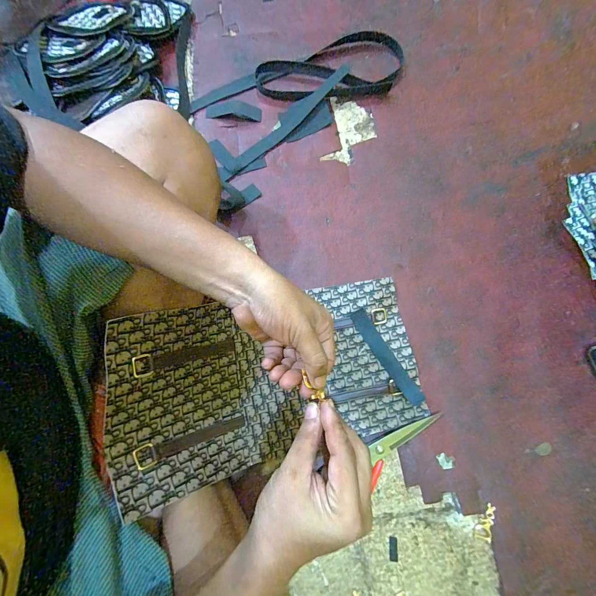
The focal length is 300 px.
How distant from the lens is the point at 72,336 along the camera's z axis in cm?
32.3

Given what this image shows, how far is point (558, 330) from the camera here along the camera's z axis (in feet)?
1.509

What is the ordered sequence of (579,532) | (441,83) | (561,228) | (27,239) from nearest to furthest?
1. (27,239)
2. (579,532)
3. (561,228)
4. (441,83)

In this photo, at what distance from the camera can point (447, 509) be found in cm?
40.6

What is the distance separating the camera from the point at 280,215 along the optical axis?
519 mm

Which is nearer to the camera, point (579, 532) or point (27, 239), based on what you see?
point (27, 239)

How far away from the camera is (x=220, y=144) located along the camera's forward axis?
559mm

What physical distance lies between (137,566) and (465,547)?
0.405 meters

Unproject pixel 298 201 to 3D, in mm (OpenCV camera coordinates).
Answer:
(1, -170, 528)

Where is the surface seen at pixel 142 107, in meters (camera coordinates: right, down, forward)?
(-0.172, -0.211, 0.329)

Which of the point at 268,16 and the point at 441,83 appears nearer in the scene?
the point at 441,83

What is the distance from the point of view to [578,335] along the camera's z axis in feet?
1.498

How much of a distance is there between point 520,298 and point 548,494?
278mm

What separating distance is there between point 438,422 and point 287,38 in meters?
0.791

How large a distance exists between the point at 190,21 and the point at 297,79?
28.8cm

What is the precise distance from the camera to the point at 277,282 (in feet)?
0.864

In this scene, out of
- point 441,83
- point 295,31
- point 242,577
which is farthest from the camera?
point 295,31

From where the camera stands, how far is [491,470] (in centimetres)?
41.4

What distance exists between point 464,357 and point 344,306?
0.643 feet

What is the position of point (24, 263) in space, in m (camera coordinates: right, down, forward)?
(-0.270, -0.034, 0.294)

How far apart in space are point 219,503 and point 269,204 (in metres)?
0.441

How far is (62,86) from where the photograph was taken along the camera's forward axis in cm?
52.4
